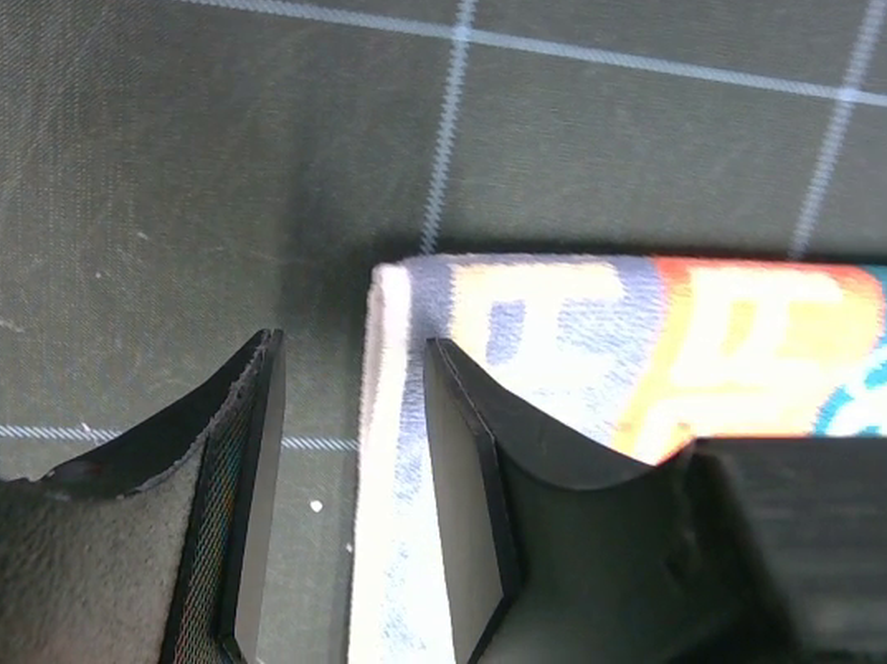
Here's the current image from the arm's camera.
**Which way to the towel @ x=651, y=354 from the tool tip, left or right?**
Hmm, right.

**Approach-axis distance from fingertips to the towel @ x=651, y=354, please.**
The towel @ x=651, y=354 is 0.3 inches ahead.

